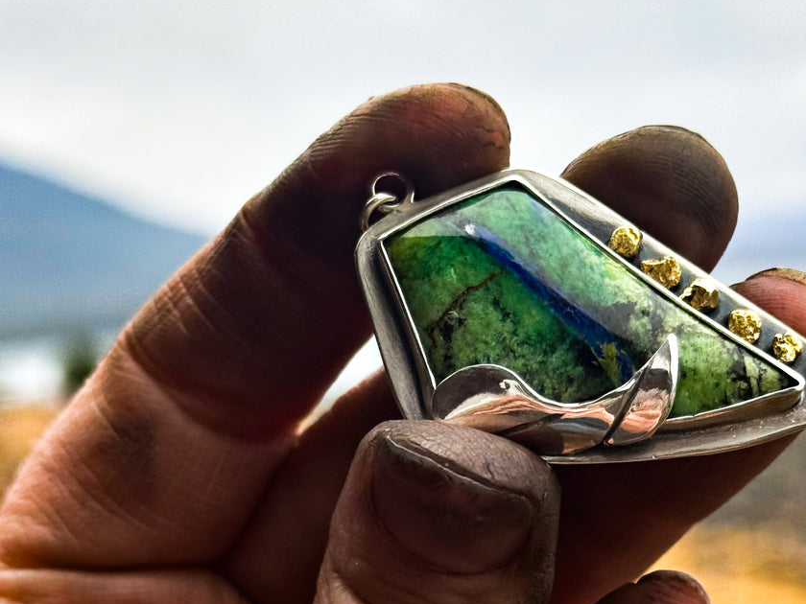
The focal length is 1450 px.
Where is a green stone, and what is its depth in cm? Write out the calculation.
Pixel: (556, 308)
Opposite edges: (386, 243), (782, 388)
Size in the image = sqrt((782 - 386)**2 + (388 - 243)**2) = 422 px
Physical size ~ 4.2 cm
Depth = focal length * physical size / size in the image = 1450 * 4.2 / 422 = 14.4 cm
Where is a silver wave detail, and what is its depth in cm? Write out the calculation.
Pixel: (560, 418)
Opposite edges: (432, 408), (671, 403)
Size in the image = sqrt((671 - 432)**2 + (408 - 403)**2) = 239 px
Physical size ~ 2.3 cm
Depth = focal length * physical size / size in the image = 1450 * 2.3 / 239 = 14.0 cm
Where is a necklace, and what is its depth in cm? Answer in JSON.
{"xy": [609, 407], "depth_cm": 14.0}
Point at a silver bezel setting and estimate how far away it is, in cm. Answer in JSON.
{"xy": [598, 223], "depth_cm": 14.9}
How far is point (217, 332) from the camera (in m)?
0.163
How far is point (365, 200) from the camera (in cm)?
15.4
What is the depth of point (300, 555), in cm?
17.4
